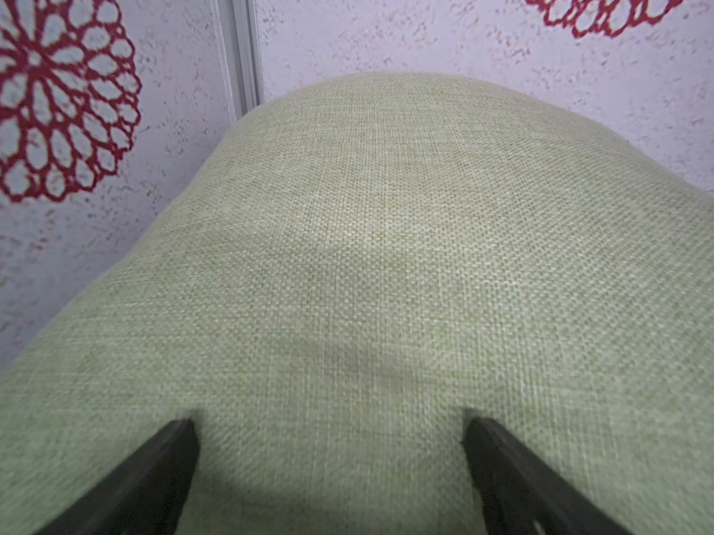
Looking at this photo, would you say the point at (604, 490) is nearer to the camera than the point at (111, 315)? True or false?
True.
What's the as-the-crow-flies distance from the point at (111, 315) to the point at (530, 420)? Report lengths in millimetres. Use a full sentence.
Between the point at (111, 315) and the point at (530, 420), the distance is 150mm.
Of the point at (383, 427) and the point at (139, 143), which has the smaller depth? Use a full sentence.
From the camera's viewpoint, the closer of the point at (383, 427) and the point at (139, 143) is the point at (383, 427).
